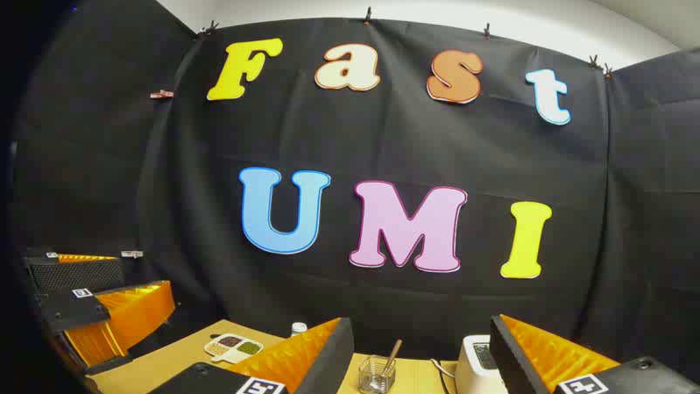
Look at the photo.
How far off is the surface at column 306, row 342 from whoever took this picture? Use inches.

4.8

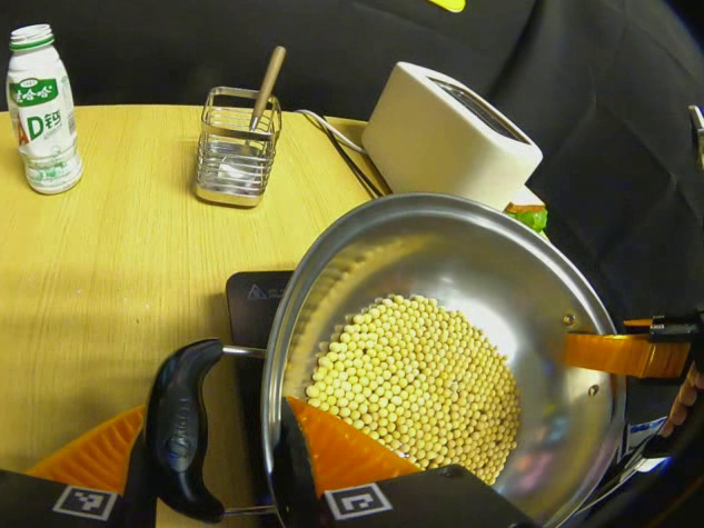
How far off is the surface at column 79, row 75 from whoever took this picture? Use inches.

14.6

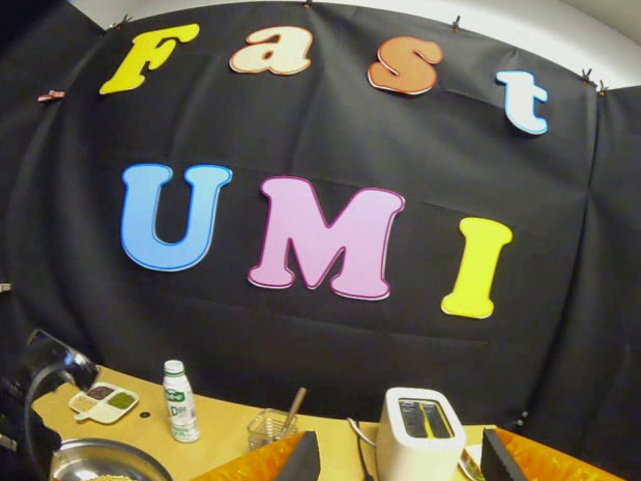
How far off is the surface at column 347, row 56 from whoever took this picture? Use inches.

36.2

